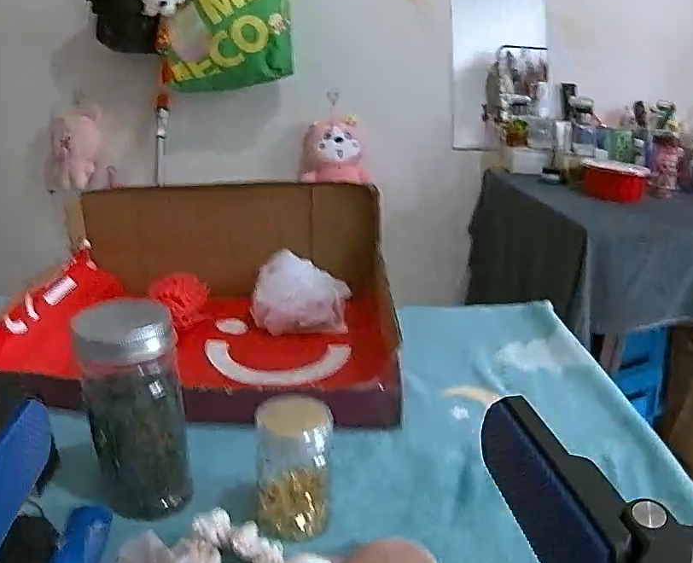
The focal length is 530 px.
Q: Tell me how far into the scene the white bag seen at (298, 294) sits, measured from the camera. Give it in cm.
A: 51.8
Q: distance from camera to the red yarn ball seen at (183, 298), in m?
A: 0.514
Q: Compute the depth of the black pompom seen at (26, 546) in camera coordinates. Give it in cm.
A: 21.7
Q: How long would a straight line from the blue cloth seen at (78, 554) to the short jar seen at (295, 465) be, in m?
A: 0.130
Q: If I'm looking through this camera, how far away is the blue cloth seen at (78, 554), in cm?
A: 22.9
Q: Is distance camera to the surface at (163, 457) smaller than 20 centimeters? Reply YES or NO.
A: NO.
